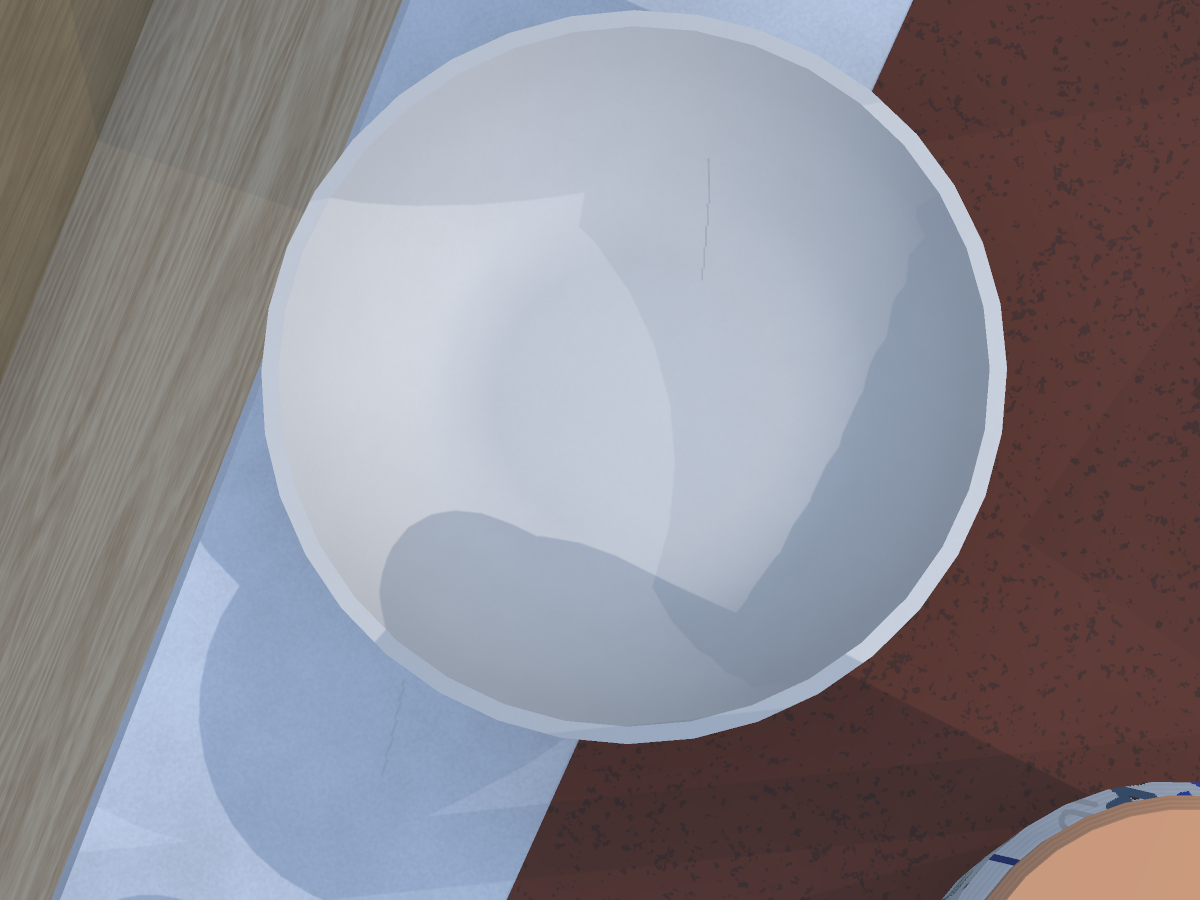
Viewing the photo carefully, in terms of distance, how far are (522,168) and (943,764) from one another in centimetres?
13.4

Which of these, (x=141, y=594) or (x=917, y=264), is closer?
(x=917, y=264)

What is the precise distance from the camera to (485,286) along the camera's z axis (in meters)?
0.574

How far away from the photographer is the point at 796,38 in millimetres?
582

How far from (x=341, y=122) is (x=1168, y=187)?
898 millimetres

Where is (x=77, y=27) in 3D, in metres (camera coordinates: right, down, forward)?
(-0.231, -0.187, 1.362)

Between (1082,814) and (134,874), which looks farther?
(134,874)

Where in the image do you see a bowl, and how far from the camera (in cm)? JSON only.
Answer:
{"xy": [634, 377], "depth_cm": 56.9}

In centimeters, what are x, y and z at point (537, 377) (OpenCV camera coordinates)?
(-1.2, -1.3, 57.1)

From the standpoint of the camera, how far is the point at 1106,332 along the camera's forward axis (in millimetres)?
568

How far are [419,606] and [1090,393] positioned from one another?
0.426 feet

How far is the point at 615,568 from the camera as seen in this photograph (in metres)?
0.564

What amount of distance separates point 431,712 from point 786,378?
0.295ft

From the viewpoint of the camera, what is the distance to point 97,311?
4.686ft

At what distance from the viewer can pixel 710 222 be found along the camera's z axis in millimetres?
573

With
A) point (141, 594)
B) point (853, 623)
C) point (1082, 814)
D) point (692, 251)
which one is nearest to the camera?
point (1082, 814)

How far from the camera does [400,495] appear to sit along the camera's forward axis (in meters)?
0.560

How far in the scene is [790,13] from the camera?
583mm
